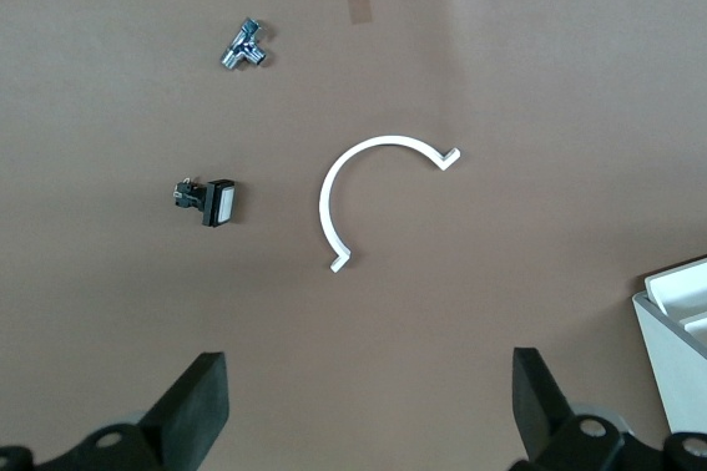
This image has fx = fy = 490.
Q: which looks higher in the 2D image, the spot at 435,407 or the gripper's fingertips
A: The gripper's fingertips are higher in the 2D image.
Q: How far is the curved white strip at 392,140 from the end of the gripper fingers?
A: The separation between the fingertips and the curved white strip at 392,140 measures 39.6 cm.
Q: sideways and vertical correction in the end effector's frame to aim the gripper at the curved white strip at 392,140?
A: To line the gripper up with the curved white strip at 392,140 in its own frame, it should move 0.3 cm to the left and 7.0 cm up.
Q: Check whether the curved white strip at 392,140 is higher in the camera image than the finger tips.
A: Yes.
